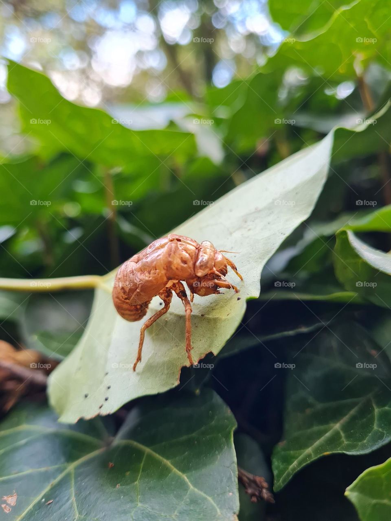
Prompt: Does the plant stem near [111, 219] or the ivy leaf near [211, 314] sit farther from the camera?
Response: The plant stem is further away.

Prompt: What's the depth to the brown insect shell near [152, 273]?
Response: Maybe 8.3 cm.

